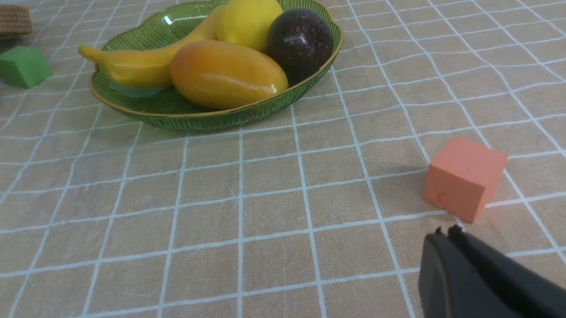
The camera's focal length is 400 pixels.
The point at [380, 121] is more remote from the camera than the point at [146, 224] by 51 mm.
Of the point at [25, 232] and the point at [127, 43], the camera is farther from the point at [127, 43].
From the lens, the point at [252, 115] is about 339 mm away.
